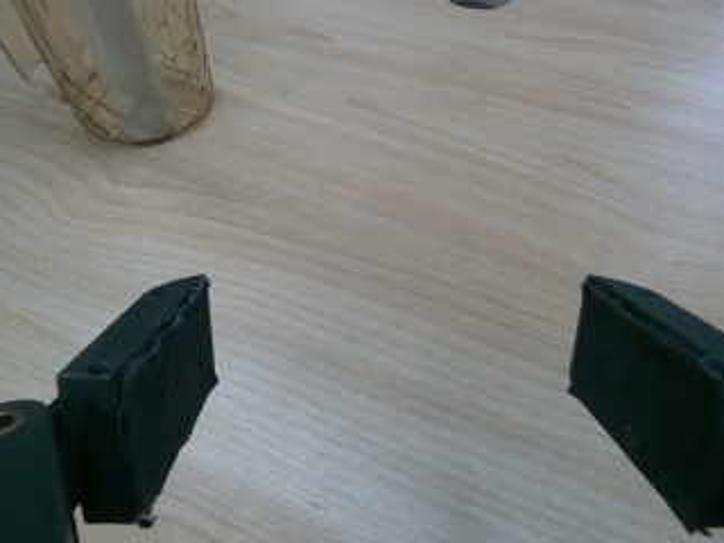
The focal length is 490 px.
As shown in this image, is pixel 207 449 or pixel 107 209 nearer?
pixel 207 449

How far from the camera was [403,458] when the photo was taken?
0.15 m

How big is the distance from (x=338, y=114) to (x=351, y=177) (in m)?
0.05

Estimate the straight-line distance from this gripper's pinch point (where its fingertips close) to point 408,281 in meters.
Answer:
0.09

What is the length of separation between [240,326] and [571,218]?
14.9 centimetres

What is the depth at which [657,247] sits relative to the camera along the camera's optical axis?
0.21 m

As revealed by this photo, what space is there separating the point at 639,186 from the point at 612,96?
73 millimetres

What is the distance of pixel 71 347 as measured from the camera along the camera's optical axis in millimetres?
175

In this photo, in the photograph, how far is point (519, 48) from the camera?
303 mm

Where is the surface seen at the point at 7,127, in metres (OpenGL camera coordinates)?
(-0.184, 0.075, -0.248)

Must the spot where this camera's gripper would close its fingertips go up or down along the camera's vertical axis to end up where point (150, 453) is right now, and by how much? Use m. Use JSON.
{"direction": "down", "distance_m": 0.018}

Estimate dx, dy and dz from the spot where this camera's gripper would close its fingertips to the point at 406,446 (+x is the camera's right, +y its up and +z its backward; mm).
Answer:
(8, -48, -45)

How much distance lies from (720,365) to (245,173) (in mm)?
203

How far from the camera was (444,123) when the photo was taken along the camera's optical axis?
25.7 cm

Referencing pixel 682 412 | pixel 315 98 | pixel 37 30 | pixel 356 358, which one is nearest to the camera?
pixel 682 412

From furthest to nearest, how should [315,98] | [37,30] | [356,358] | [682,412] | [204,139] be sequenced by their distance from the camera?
[315,98], [204,139], [37,30], [356,358], [682,412]

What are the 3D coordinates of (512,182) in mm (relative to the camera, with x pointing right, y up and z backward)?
(70, 42, -232)

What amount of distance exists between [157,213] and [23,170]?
0.250ft

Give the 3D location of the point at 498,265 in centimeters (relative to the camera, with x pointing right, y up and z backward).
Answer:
(5.6, 0.2, -20.2)

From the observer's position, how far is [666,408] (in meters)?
0.07

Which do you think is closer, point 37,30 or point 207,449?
point 207,449

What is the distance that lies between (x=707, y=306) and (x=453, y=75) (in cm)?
17.6

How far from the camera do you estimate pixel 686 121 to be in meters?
0.26

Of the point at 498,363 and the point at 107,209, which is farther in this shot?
the point at 107,209

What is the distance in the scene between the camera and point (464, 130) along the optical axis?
25.4 cm

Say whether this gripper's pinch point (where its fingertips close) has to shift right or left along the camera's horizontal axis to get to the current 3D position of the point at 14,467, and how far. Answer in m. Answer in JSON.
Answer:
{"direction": "left", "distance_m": 0.045}

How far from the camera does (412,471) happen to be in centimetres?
15.3
